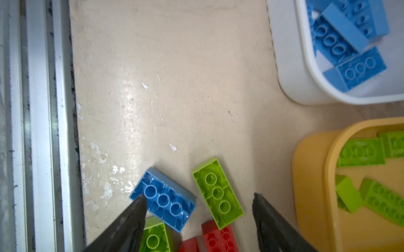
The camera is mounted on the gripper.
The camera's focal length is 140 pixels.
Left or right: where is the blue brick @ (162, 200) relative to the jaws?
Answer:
left
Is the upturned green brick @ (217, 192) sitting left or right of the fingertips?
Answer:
right
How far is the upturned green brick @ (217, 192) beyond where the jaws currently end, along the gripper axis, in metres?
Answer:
0.047
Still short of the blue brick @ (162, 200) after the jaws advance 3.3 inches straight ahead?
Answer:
no
